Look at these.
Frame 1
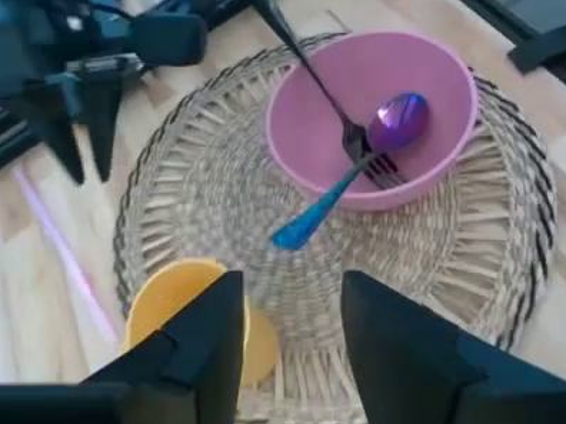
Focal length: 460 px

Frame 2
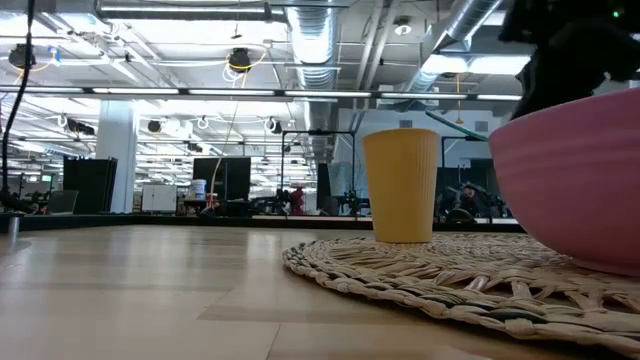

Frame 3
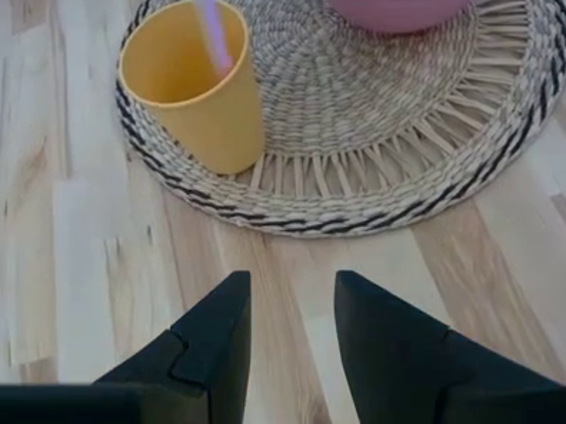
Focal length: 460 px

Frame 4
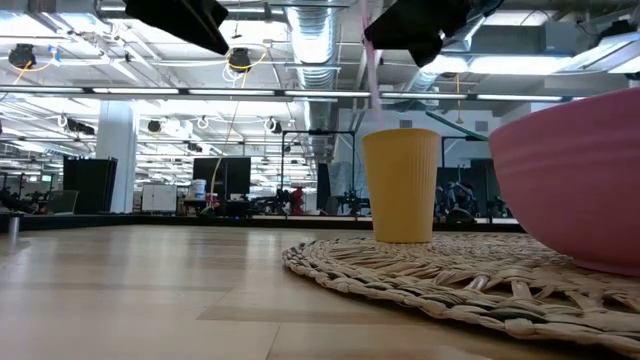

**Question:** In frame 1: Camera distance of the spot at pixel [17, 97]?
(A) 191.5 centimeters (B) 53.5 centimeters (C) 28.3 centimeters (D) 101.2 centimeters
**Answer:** C

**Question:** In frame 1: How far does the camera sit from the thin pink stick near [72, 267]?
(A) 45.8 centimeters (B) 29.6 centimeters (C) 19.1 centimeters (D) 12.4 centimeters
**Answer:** A

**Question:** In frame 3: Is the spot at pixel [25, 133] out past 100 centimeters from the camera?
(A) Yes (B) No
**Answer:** B

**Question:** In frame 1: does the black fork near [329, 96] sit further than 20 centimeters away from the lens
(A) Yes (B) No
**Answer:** A

